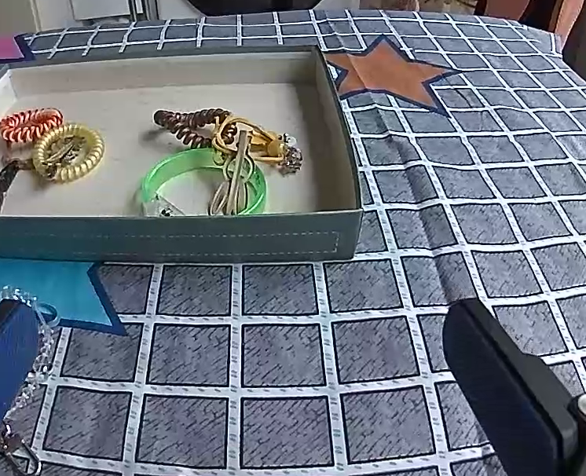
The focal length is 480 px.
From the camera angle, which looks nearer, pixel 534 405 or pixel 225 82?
pixel 534 405

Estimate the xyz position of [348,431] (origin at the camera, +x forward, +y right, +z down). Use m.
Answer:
(0.194, 0.025, 0.083)

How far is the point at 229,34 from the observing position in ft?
1.590

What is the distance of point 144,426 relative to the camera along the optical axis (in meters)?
0.192

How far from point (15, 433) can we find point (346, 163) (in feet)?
0.755

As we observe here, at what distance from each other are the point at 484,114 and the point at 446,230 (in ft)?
0.517

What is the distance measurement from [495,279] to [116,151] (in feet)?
0.864

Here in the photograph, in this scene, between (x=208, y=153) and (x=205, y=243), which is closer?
(x=205, y=243)

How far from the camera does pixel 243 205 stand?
0.945 ft

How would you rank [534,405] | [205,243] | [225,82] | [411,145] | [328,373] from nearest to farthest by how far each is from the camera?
[534,405] < [328,373] < [205,243] < [411,145] < [225,82]

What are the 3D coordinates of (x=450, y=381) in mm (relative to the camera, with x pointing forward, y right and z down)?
(211, 74, 68)

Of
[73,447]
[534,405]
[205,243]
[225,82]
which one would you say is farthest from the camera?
[225,82]

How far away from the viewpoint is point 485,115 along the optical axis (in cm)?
37.6

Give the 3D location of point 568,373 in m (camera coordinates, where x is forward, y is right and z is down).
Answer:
(0.209, 0.139, 0.072)

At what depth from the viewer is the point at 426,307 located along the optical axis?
24.1cm

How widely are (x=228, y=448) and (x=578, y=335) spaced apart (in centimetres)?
18.5

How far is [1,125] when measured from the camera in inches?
12.47

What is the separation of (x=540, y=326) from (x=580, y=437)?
18.4 cm

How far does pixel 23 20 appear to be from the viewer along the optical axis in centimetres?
93.7

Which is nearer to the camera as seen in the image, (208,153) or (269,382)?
(269,382)

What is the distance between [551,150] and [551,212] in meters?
0.077

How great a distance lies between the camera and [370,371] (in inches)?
8.53

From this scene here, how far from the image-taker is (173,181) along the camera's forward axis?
0.301 m
